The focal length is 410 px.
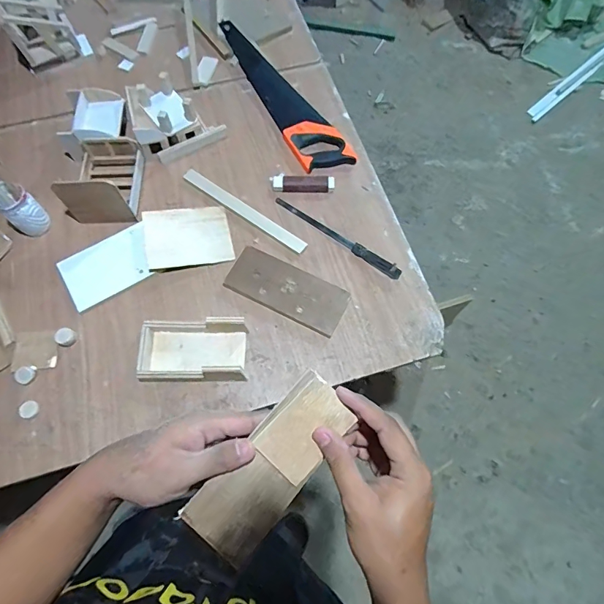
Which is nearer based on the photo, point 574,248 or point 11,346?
point 11,346

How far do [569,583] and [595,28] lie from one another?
252.3 centimetres

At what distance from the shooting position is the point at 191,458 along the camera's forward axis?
309 mm

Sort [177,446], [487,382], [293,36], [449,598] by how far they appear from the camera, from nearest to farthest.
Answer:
[177,446], [293,36], [449,598], [487,382]

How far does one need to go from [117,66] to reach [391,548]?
1169mm

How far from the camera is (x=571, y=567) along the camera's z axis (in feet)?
4.045

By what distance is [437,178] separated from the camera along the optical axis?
1.802 m

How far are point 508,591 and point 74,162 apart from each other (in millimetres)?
1639

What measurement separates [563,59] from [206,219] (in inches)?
87.10

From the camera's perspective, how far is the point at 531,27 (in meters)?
2.017

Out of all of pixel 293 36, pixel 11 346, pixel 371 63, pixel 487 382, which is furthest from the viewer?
pixel 371 63

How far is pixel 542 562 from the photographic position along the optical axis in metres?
1.243

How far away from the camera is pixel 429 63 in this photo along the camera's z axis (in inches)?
81.69

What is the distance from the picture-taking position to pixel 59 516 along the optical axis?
0.310 m

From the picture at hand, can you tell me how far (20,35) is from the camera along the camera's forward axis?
921 mm

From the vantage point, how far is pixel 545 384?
1.459m

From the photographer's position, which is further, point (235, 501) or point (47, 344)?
point (47, 344)

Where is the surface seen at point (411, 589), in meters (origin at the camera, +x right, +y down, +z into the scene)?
(0.076, 0.199, 0.283)

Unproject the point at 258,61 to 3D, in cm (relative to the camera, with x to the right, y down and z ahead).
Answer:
(-10.9, -60.4, 102.6)

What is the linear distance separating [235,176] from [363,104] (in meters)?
1.317

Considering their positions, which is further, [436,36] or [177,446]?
[436,36]

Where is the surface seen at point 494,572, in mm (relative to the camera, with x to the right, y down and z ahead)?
(581, 815, 1231)

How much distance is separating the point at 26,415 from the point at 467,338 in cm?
136.8
